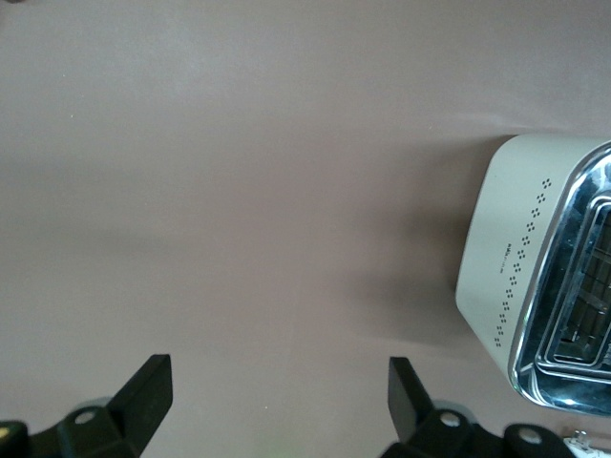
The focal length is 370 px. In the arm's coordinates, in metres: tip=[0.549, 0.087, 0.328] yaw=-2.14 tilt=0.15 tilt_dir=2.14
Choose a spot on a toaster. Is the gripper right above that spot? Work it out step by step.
Toaster: at (535, 286)
Where the gripper would land: (313, 213)
Offset right in the image ≈ 0.197 m
Offset up in the image ≈ -0.027 m
Image right, in the arm's axes = (cos(yaw), sin(yaw)) = (cos(-2.14), sin(-2.14)) = (-0.539, -0.842)
Image up, in the arm's axes = (-sin(yaw), cos(yaw)) = (0.842, -0.539)
Move = offset right × image right + offset up × image up = 0.197 × (-0.539, -0.842) + (-0.027) × (0.842, -0.539) = (-0.129, -0.151) m
New position = tip + move = (0.549, 0.087) + (-0.129, -0.151) = (0.420, -0.064) m
Length of the move = √((-0.129)² + (-0.151)²) = 0.199 m
Lined up (within 0.02 m)? 0.199 ≥ 0.02, so no
